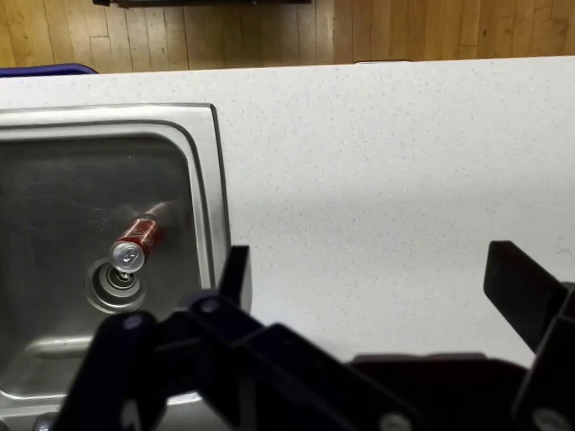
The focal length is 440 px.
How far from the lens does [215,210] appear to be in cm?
63.2

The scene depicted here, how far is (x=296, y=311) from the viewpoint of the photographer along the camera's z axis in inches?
27.30

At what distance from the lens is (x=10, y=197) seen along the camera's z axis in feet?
2.41

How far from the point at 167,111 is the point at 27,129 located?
0.19 m

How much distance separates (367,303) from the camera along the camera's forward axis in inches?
27.43

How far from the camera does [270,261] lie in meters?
0.66

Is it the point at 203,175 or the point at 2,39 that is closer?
the point at 203,175

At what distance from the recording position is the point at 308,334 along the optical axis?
70.7 centimetres

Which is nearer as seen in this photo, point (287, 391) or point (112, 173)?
point (287, 391)

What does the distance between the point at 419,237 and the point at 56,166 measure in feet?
1.97

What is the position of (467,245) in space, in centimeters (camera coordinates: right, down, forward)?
(27.8, 4.7, 67.6)

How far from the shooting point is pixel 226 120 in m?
0.60

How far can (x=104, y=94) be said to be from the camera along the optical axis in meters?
0.58

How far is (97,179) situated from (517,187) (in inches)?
26.30

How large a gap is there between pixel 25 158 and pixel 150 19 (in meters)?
0.81

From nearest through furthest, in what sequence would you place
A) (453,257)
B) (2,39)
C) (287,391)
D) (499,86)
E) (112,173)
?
(287,391) → (499,86) → (453,257) → (112,173) → (2,39)

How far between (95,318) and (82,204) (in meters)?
0.22

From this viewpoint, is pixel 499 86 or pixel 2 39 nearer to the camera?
pixel 499 86

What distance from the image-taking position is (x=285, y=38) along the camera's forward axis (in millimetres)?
1378

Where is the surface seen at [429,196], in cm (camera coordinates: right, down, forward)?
(21.0, -2.9, 64.8)

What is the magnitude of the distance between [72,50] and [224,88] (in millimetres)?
1030

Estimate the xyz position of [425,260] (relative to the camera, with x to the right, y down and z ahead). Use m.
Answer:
(0.214, 0.070, 0.680)

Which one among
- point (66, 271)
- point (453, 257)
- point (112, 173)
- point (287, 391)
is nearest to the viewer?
point (287, 391)
